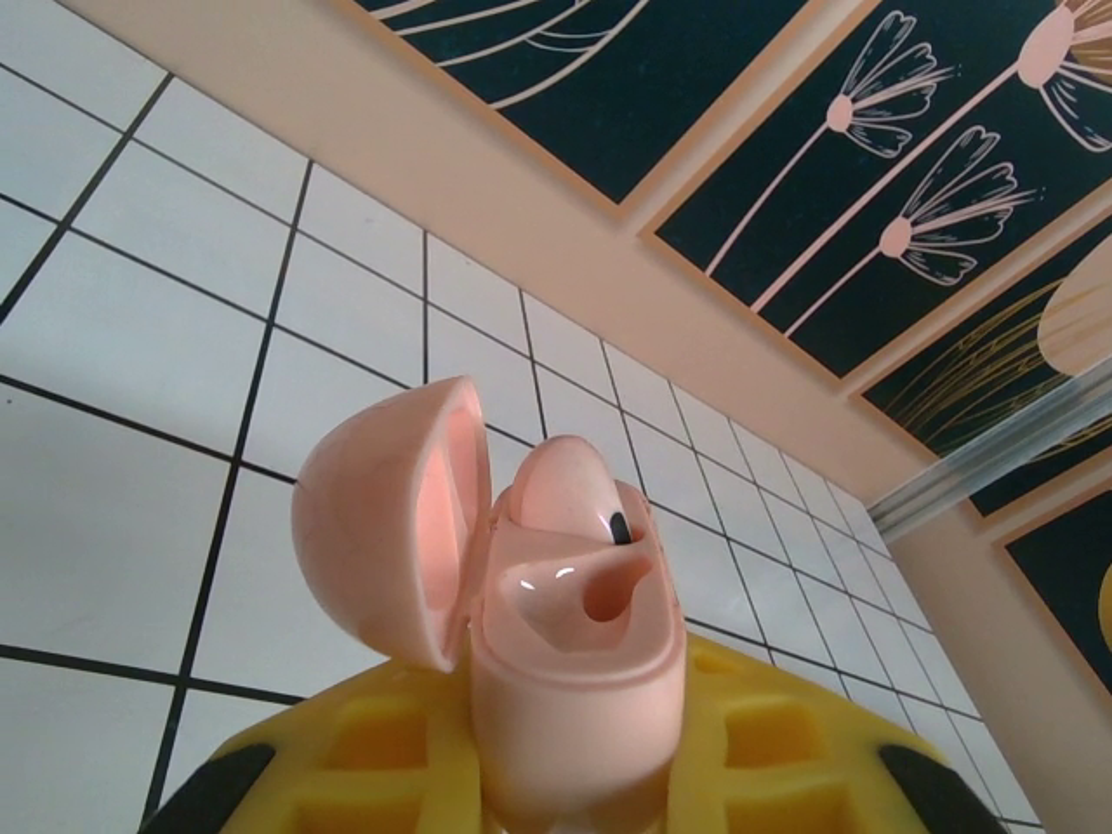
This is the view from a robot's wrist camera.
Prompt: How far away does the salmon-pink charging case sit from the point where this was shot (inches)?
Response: Around 2.4 inches.

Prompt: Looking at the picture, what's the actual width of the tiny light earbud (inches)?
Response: That'd be about 0.5 inches.

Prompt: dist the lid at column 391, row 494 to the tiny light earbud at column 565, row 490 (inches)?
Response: I'd say 1.0 inches.

